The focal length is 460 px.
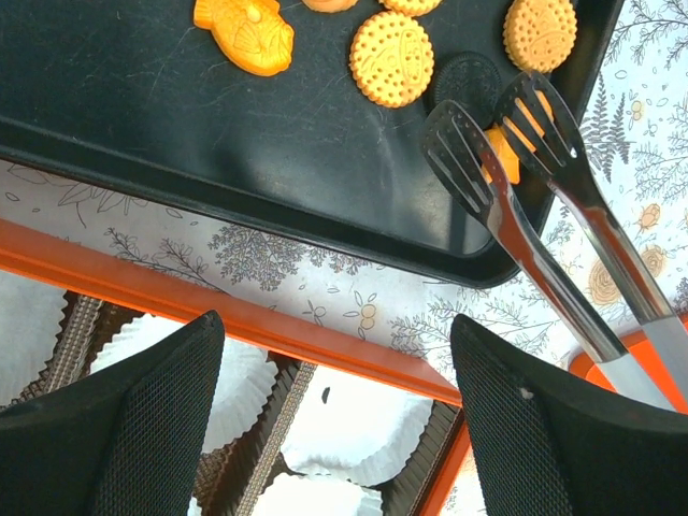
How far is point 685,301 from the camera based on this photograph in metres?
0.384

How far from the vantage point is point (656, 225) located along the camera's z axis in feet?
1.161

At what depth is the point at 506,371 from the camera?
3.94 inches

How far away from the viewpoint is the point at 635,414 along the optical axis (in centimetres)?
7.3

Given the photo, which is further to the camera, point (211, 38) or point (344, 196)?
point (344, 196)

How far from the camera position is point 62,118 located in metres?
0.217

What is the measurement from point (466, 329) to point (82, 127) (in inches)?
7.88

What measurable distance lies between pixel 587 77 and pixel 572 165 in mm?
85

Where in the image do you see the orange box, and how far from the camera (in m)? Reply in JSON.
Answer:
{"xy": [17, 249], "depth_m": 0.185}

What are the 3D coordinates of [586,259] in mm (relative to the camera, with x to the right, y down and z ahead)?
(179, 1, 338)

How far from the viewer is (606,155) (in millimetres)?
324

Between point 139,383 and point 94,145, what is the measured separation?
6.88 inches

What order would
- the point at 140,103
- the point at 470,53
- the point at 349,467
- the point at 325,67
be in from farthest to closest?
the point at 349,467 > the point at 470,53 > the point at 325,67 > the point at 140,103

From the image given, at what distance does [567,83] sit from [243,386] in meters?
0.266

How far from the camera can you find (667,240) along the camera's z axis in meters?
0.361

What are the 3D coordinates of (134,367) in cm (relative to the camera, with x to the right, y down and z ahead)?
(-4.5, 2.3, 9.8)

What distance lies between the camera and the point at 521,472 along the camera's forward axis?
0.093 meters

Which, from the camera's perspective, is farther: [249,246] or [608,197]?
[608,197]

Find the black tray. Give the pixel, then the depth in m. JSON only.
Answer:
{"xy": [102, 118], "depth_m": 0.222}
